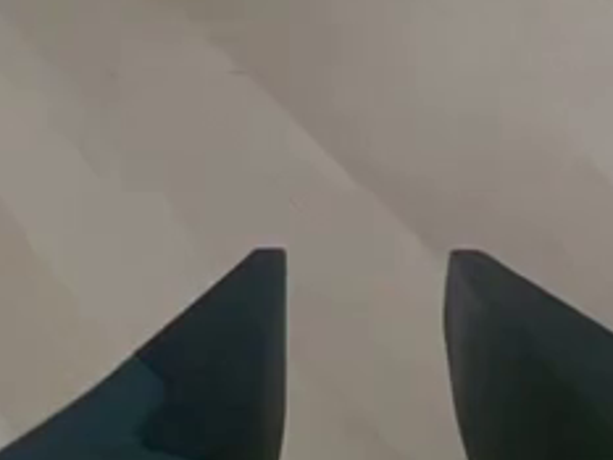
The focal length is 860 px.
Determine the additional camera distance of the surface at (67,216) over the surface at (506,67).
42 mm
The surface at (398,38): more than 600 mm from the lens or not?
Nope
Estimate the distance between the camera and the surface at (348,298).
254 mm
Let me know the depth of the surface at (253,59).
277 mm
Work out whether the surface at (219,366) or the surface at (401,392) is the more distant one.
The surface at (401,392)
How far would I have to move to get from the surface at (67,216) to the surface at (401,392) in a straight line?
128 mm
